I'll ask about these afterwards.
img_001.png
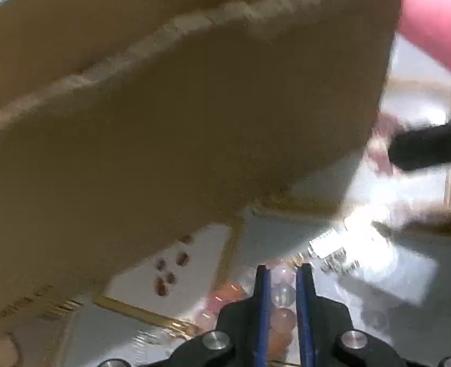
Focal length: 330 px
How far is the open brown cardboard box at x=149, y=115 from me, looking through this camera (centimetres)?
Approximately 10.4 cm.
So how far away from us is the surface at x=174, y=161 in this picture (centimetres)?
Maybe 12.6 cm.
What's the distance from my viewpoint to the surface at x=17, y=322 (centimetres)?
The depth is 15.0 cm.
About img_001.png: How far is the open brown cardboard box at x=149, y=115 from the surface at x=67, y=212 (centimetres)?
Straight line: 5.0 cm.
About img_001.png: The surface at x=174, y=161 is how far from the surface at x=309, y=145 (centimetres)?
Around 7.0 cm, point to point.
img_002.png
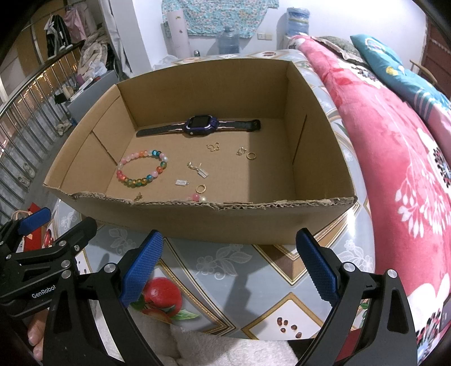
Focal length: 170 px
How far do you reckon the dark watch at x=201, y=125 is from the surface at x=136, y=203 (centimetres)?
roughly 20.2 cm
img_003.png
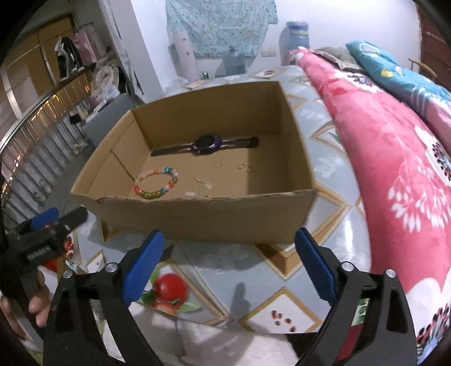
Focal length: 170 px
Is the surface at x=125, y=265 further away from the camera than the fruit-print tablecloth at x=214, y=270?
No
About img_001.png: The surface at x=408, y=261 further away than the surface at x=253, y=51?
Yes
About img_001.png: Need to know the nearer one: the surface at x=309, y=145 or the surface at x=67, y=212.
The surface at x=67, y=212 sits closer.
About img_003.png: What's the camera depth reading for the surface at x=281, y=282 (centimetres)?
Looks like 17.0 cm.
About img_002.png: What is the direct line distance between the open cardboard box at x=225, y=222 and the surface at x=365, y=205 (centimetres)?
The distance is about 20.1 cm.
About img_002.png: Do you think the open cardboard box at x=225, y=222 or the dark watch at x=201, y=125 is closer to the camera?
The open cardboard box, by the look of it.
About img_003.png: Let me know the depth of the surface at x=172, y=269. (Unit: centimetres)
Depth: 20.1 cm.
